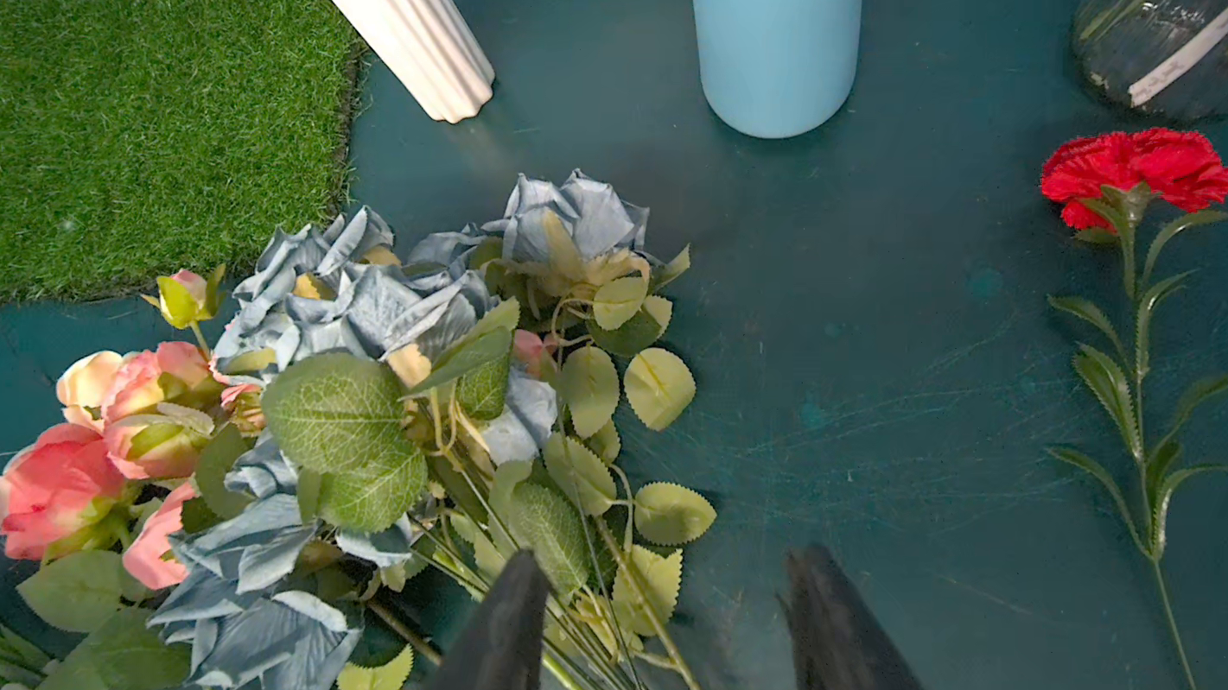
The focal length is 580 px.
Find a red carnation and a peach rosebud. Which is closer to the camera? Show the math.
Red carnation: at (1165, 158), depth ≈ 27.5 cm
Peach rosebud: at (59, 486), depth ≈ 33.0 cm
Comparison: 27.5 < 33.0
Closer: red carnation
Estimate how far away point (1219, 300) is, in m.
0.300
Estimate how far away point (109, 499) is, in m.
0.342
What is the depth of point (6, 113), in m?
0.542
